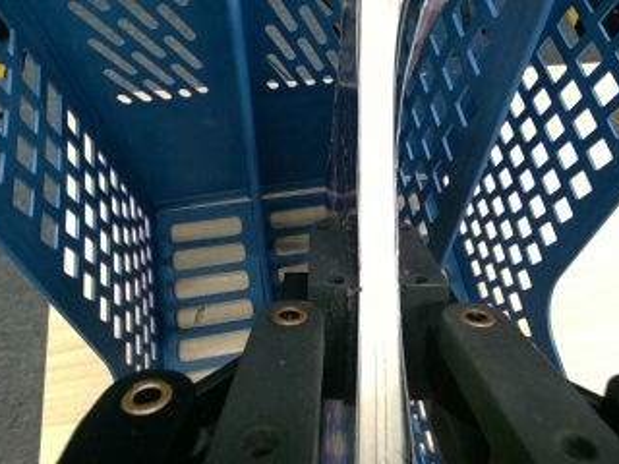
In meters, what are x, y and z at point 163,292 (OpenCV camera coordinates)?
(-0.113, 0.047, 0.331)

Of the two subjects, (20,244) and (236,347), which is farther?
(236,347)

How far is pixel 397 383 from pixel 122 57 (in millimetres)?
206

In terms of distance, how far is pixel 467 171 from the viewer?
162 millimetres

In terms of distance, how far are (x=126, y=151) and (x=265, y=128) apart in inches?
3.60

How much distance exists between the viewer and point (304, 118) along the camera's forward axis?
0.919 feet

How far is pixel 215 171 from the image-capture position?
1.059 ft

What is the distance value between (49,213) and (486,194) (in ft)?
0.87

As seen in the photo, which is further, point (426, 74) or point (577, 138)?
point (577, 138)

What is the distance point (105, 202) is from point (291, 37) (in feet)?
0.44

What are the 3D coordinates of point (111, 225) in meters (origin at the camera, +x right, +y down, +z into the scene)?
(-0.111, -0.004, 0.240)

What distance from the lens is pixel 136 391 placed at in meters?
0.06

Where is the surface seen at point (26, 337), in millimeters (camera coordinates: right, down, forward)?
(-598, 223, 904)

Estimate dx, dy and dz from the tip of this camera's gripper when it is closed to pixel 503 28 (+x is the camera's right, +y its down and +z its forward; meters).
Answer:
(0.047, -0.071, 0.014)

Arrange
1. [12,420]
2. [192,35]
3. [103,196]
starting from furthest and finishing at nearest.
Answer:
[12,420] > [103,196] > [192,35]

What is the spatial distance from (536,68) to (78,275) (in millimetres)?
258

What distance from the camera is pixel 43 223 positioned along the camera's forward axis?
17.7 cm

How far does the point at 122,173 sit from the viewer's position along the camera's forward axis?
0.915 ft

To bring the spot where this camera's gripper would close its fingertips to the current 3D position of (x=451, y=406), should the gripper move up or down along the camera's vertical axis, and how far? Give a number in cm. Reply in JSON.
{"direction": "down", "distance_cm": 2.3}

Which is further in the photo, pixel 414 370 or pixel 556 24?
pixel 556 24

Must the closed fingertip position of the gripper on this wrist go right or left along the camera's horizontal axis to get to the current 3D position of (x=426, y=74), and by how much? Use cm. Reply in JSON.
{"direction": "right", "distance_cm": 3.9}

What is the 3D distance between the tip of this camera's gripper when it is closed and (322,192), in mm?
263

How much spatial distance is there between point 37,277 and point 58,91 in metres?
0.09

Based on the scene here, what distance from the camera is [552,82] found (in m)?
0.22

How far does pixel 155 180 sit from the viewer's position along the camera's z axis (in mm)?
316

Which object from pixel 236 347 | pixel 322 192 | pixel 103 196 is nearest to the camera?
pixel 103 196

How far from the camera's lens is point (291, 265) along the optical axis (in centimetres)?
34.7
